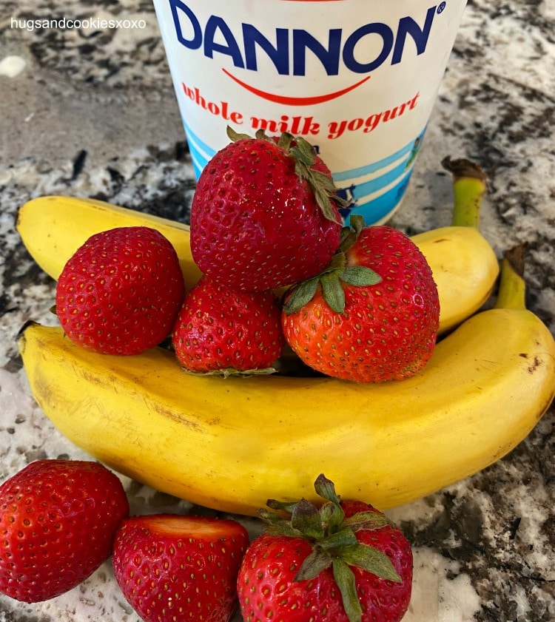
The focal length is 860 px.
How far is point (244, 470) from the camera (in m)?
0.252
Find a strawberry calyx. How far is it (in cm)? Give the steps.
Position in the image: (303, 168)
Edge pixels: (227, 127), (344, 207)
Size in the image = √((344 − 227)² + (207 − 127)²) = 142 px
Physical size ≈ 4.0 cm
Depth = focal length × physical size / size in the image = 860 × 4.0 / 142 = 24.2 cm
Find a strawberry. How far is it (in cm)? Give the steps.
Position in the image: (326, 565)
Edge pixels: (239, 569), (411, 559)
Size in the image = √((411 − 239)² + (569 − 559)²) = 172 px
Physical size ≈ 4.6 cm
Depth = focal length × physical size / size in the image = 860 × 4.6 / 172 = 23.0 cm
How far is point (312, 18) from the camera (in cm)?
23.5
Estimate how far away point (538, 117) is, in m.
0.399
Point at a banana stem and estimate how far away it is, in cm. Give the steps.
Position in the image: (466, 191)
Edge pixels: (463, 158), (470, 226)
Size in the image = √((470 − 463)² + (226 − 158)²) = 68 px
Physical size ≈ 2.6 cm
Depth = focal length × physical size / size in the image = 860 × 2.6 / 68 = 32.9 cm
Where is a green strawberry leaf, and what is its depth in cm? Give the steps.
Position in the image: (370, 561)
Edge pixels: (342, 549), (401, 579)
Size in the image = √((401 − 342)² + (579 − 549)²) = 66 px
Physical size ≈ 1.8 cm
Depth = focal length × physical size / size in the image = 860 × 1.8 / 66 = 23.5 cm
